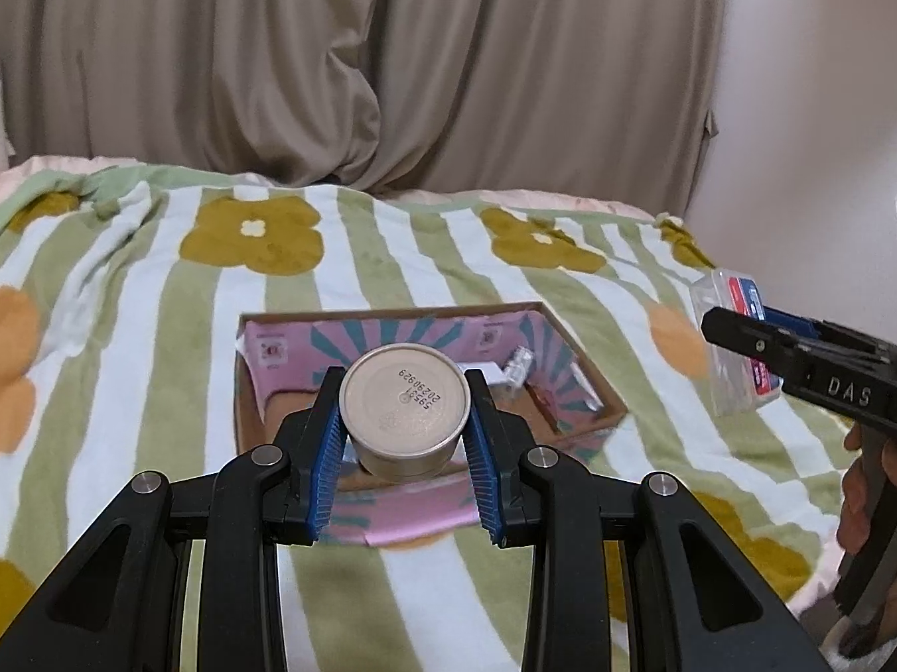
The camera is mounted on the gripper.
Prompt: Would the tin make it through a 1 cm-wide passage?
Response: No.

Prompt: Depth reading at the box (centimeters)? Digits only.
Response: 37.4

Prompt: Which is nearer to us in this shot, the bed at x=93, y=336 or the tin?
Response: tin

